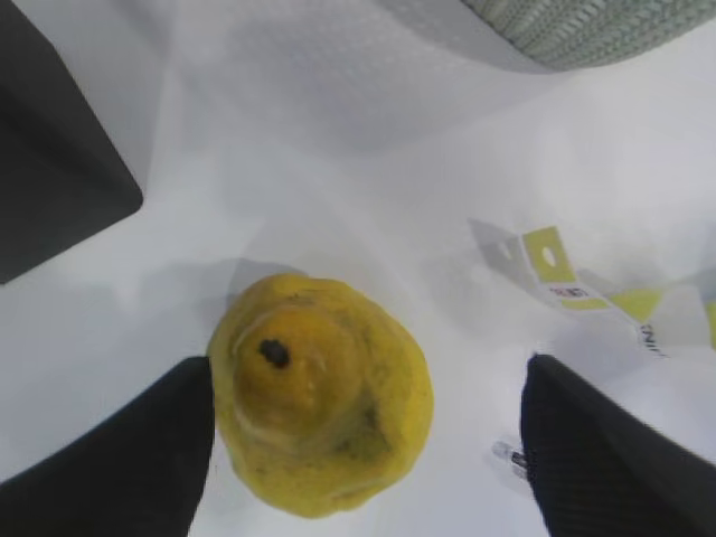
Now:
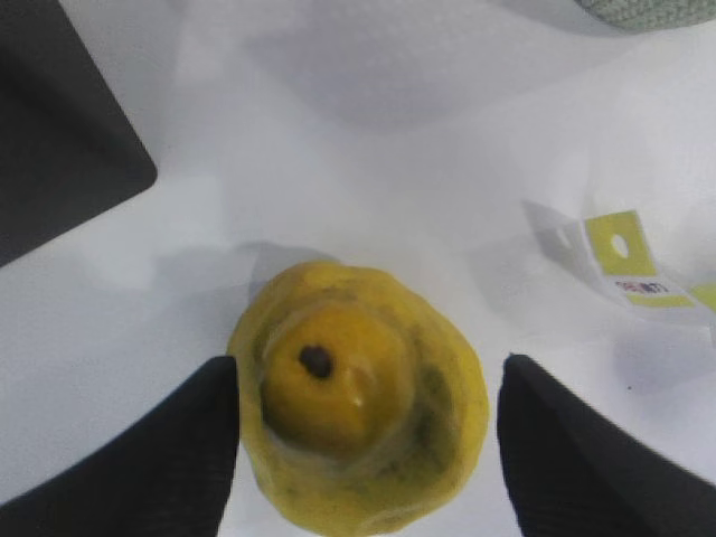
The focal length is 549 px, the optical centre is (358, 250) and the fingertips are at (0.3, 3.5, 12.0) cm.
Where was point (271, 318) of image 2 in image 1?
[243, 321]
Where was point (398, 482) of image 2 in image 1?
[351, 460]
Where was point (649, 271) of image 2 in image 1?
[570, 277]
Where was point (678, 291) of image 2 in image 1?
[595, 295]
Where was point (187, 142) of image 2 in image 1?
[170, 172]
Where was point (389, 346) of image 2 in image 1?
[339, 342]
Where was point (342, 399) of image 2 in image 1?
[297, 384]
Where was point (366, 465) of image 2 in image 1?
[322, 443]
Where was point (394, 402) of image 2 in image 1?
[343, 388]
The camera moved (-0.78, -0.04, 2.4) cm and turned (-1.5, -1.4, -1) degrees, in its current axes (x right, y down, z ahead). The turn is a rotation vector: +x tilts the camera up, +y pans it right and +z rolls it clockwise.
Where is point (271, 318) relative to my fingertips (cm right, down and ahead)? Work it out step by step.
Same point in image 1: (243, 321)
Lens distortion: small
With the camera's turn undone = (243, 321) rotated by (1.5, 1.4, 1) degrees = (256, 304)
Parallax in x = 256 - 271 = -15 px
Pixels from centre = 256 - 358 = -102 px
Depth = (focal length · move right - pixels from centre · move ahead) / parallax = (549 · (-0.78) - (-102) · 2.4) / (-15) = (-428.22 - (-244.8)) / (-15) = -183.42 / (-15) = 12.2 cm
Right of the camera = (x - centre x) · depth / focal length = (271 - 358) · 12.2 / 549 = -1.9 cm
Down from the camera = (y - centre y) · depth / focal length = (318 - 250) · 12.2 / 549 = 1.5 cm
Offset = (right, down, depth) - fingertips = (-1.9, 1.5, 12.2) - (0.3, 3.5, 12.0) = (-2.2, -2.0, 0.2) cm
Between the fingers? maybe
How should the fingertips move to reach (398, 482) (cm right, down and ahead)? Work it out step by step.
Same point in image 1: (351, 460)
Lens distortion: small
With the camera's turn undone = (351, 460) rotated by (1.5, 1.4, 1) degrees = (361, 444)
Parallax in y = 444 - 482 = -38 px
Pixels from centre = 444 - 250 = 194 px
Depth = (focal length · move down - pixels from centre · move ahead) / parallax = (549 · (-0.04) - 194 · 2.4) / (-38) = (-21.96 - 465.6) / (-38) = -487.56 / (-38) = 12.8 cm
Right of the camera = (x - centre x) · depth / focal length = (398 - 358) · 12.8 / 549 = 0.9 cm
Down from the camera = (y - centre y) · depth / focal length = (482 - 250) · 12.8 / 549 = 5.4 cm
Offset = (right, down, depth) - fingertips = (0.9, 5.4, 12.8) - (0.3, 3.5, 12.0) = (0.6, 1.9, 0.8) cm
Between the fingers? no
